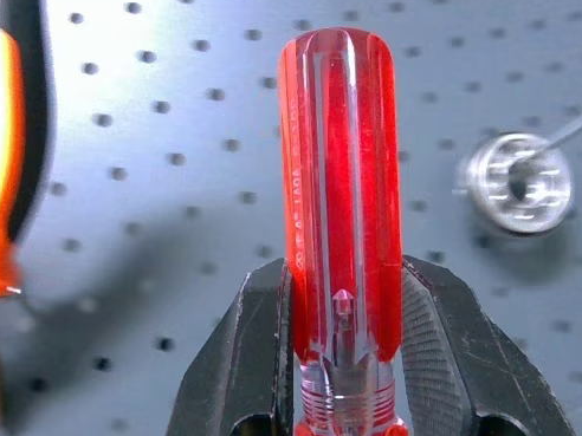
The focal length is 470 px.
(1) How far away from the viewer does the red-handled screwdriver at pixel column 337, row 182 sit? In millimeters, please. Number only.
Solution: 87
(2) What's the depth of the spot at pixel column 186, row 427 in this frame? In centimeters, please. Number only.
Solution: 6.0
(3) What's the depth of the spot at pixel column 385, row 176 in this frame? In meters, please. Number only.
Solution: 0.088
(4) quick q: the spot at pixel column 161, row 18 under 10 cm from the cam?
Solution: nope
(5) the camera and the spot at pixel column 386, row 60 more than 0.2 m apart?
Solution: nope
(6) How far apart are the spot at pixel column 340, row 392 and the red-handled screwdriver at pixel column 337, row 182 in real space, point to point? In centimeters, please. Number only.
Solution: 4.1
